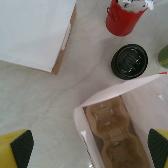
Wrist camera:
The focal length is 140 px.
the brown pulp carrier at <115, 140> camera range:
13.2 in
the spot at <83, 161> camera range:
14.7 in
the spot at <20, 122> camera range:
15.1 in
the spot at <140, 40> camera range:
16.7 in
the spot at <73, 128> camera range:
15.1 in
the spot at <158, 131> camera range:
3.2 in
